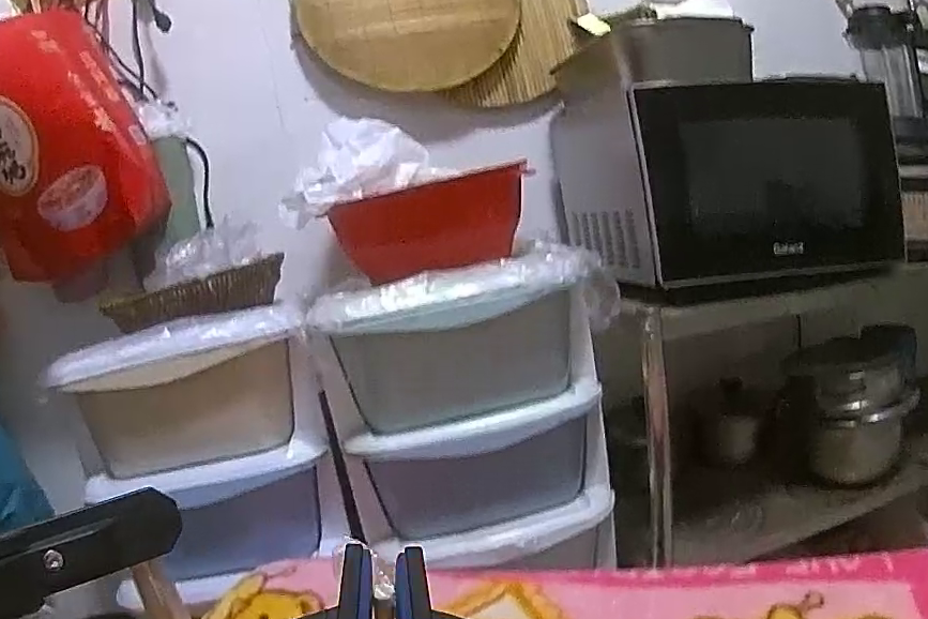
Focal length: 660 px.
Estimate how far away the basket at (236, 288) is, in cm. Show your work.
Real size ≈ 22.6 cm
Edge pixels: (115, 324), (279, 276)
Size in the image = √((279 - 115)² + (324 - 276)²) = 171 px
Depth = focal length × real size / size in the image = 660 × 22.6 / 171 = 87.2 cm
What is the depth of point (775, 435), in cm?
102.5
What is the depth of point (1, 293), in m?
1.03
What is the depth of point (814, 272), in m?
0.71
